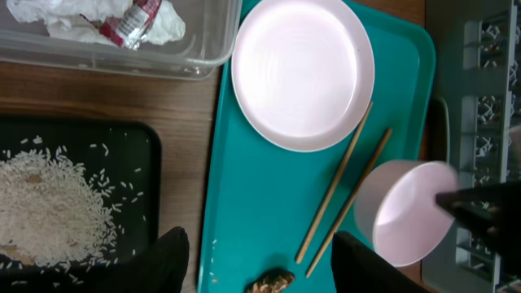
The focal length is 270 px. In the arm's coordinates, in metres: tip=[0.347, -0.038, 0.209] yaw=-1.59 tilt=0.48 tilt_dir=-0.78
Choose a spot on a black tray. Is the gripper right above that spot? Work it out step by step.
Black tray: at (131, 139)
Spot straight below the gripper: (195, 155)
Error right in the image ≈ -0.064 m
Error up in the image ≈ 0.020 m
Image right, in the arm's axes = (cos(yaw), sin(yaw)) = (cos(-1.59), sin(-1.59)) = (-0.019, -1.000)
Image up, in the arm's axes = (-sin(yaw), cos(yaw)) = (1.000, -0.019)
Move = error right × image right + error up × image up = -0.064 × (-0.019, -1.000) + 0.020 × (1.000, -0.019) = (0.021, 0.064) m
Goal = tip + move = (0.347, -0.038) + (0.021, 0.064) = (0.368, 0.026) m
Length of the move = √(0.021² + 0.064²) = 0.067 m
Lined up (within 0.02 m)? 0.067 ≥ 0.02, so no
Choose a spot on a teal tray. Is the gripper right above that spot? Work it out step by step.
Teal tray: at (269, 183)
Spot straight below the gripper: (195, 155)
Error right in the image ≈ 0.088 m
Error up in the image ≈ -0.038 m
Image right, in the arm's axes = (cos(yaw), sin(yaw)) = (cos(-1.59), sin(-1.59)) = (-0.019, -1.000)
Image up, in the arm's axes = (-sin(yaw), cos(yaw)) = (1.000, -0.019)
Move = error right × image right + error up × image up = 0.088 × (-0.019, -1.000) + (-0.038) × (1.000, -0.019) = (-0.040, -0.087) m
Goal = tip + move = (0.347, -0.038) + (-0.040, -0.087) = (0.307, -0.125) m
Length of the move = √((-0.040)² + (-0.087)²) = 0.096 m
Lined up (within 0.02 m)? 0.096 ≥ 0.02, so no
